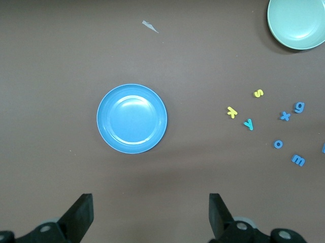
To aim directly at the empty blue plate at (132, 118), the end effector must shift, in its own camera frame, up.
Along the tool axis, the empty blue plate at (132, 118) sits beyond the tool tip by 41 centimetres.
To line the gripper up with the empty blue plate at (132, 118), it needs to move 8 centimetres left.
